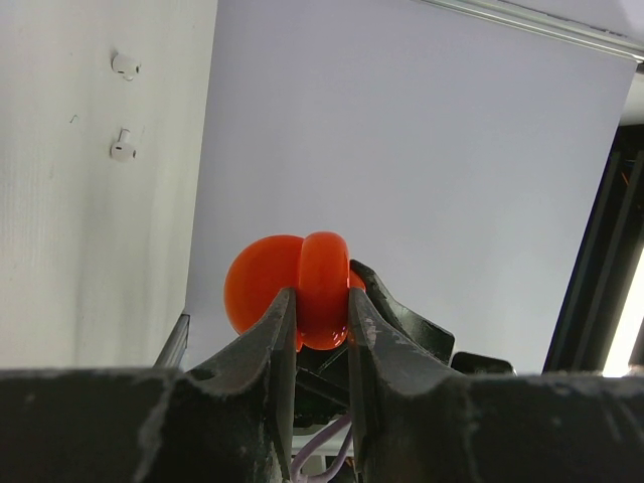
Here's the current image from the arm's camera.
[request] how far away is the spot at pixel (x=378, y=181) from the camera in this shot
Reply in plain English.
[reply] It's roughly 83.8 cm from the lens.
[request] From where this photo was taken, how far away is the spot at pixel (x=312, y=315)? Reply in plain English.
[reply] Estimated at 13.8 cm.
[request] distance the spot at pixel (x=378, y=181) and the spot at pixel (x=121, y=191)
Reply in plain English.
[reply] It comes to 59.3 cm.
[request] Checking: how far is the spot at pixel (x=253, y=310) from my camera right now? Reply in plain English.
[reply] Depth: 15.9 cm.
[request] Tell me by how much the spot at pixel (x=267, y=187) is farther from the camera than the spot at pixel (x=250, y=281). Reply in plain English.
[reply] Roughly 64.0 cm farther from the camera.
